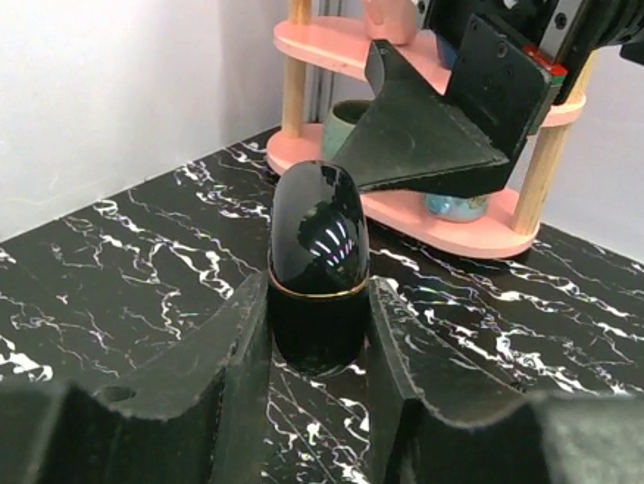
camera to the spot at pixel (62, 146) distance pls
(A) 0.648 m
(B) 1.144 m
(A)
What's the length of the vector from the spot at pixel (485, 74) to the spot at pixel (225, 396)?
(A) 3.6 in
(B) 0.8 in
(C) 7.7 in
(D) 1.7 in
(C)
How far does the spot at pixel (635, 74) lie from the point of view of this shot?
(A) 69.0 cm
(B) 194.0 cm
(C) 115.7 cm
(A)
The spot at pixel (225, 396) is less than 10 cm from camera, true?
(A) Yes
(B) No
(A)
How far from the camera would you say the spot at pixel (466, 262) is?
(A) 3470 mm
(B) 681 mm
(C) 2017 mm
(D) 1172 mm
(B)
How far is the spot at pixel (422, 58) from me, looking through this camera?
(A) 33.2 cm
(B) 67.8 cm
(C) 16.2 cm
(B)
